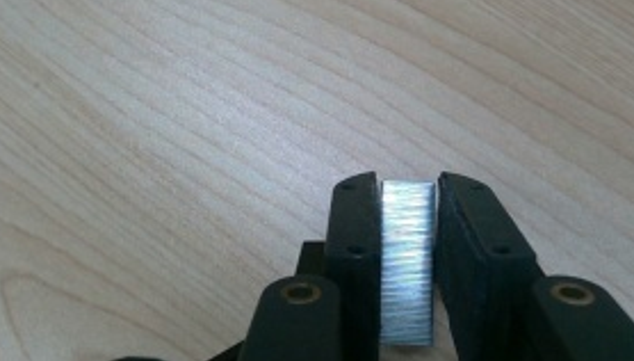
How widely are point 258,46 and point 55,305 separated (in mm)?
81

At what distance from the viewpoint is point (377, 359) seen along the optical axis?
7.8 centimetres

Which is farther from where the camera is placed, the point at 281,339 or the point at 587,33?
the point at 587,33

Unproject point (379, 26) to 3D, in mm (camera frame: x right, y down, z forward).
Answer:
(17, -42, 134)

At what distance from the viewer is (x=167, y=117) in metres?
0.133

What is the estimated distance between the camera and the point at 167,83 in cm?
13.7

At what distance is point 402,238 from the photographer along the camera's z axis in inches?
3.65

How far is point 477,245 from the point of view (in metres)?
0.074

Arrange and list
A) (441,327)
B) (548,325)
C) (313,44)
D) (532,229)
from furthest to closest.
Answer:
1. (313,44)
2. (532,229)
3. (441,327)
4. (548,325)

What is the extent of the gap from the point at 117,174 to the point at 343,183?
0.066 m

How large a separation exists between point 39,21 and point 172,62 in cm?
4.2

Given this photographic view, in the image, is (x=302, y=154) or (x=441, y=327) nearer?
(x=441, y=327)

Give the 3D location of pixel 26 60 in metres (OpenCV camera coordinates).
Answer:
(-0.079, -0.033, 0.144)

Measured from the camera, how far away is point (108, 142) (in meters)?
0.133

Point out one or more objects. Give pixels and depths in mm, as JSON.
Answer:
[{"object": "staple strip", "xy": [409, 261], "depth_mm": 91}]

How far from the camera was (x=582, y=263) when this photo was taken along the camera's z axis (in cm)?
10.9

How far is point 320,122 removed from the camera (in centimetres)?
12.8

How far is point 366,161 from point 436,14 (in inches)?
1.82
